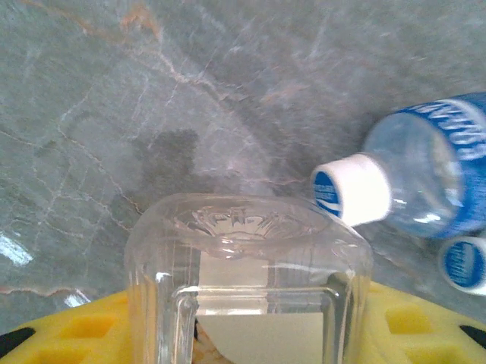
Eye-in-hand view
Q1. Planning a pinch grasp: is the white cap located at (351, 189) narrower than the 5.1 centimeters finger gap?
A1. Yes

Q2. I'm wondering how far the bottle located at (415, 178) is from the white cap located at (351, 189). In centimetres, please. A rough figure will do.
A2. About 3 centimeters

